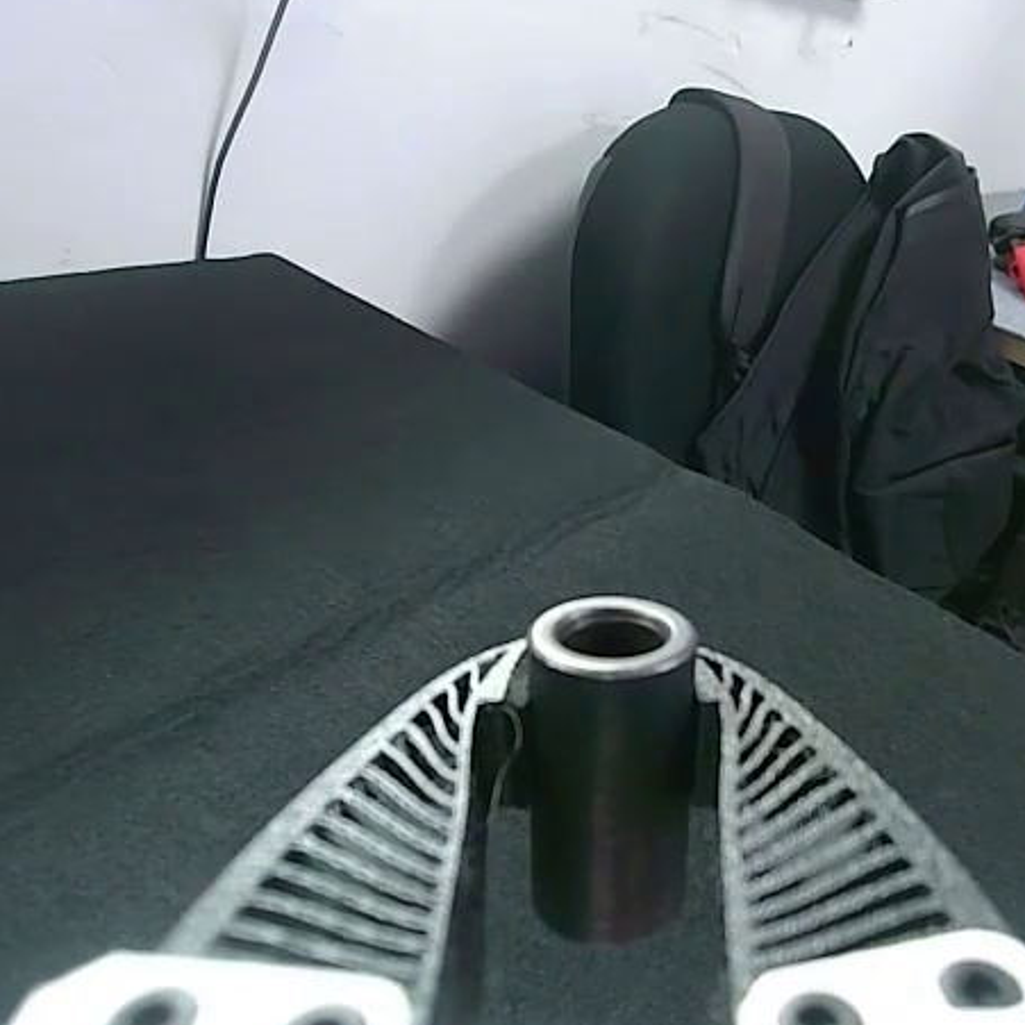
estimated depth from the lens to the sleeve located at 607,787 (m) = 0.12
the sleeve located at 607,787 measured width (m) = 0.02
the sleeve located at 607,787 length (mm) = 41
